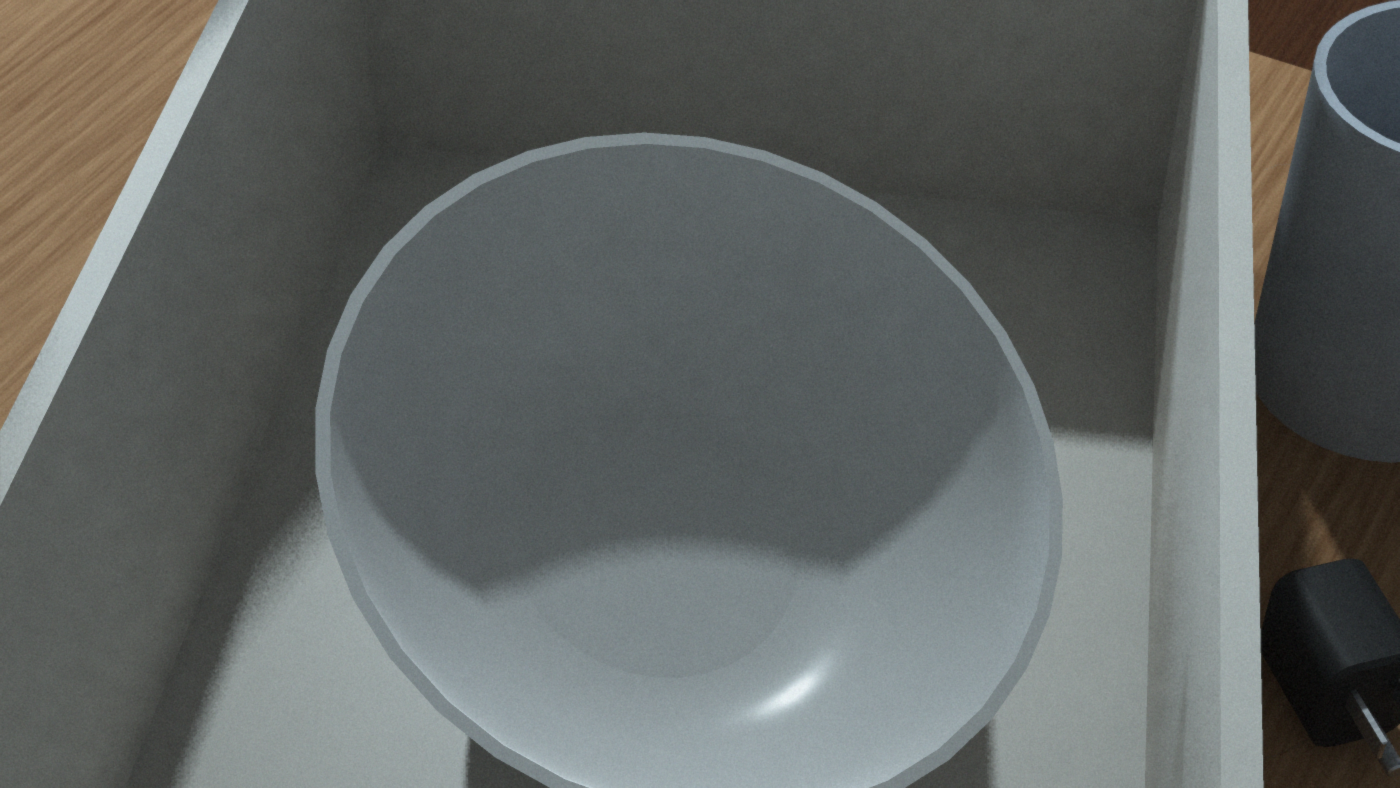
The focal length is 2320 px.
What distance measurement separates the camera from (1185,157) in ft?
2.093

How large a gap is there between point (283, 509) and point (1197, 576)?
255 mm

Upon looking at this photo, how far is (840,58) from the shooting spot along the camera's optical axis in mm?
686

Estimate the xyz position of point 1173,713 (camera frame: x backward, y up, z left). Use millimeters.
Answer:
(-517, -71, -105)

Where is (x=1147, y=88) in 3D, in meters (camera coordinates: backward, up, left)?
(-0.677, 0.089, -0.130)

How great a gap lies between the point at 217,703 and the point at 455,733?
6.1 cm

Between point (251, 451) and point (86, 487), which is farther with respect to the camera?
point (251, 451)

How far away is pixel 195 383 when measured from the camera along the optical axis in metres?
0.585

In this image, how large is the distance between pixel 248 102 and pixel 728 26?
15.3cm

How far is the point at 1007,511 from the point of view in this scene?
20.16 inches

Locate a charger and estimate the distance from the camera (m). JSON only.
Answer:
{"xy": [1337, 655], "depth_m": 0.555}

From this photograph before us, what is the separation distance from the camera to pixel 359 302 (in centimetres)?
48.3

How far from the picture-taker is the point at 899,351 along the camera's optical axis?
21.05 inches

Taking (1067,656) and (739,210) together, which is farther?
(1067,656)

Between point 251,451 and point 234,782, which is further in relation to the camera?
point 251,451

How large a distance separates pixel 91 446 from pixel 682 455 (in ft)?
0.435

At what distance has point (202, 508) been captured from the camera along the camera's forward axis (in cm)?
60.1

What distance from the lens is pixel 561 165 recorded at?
51.5 centimetres
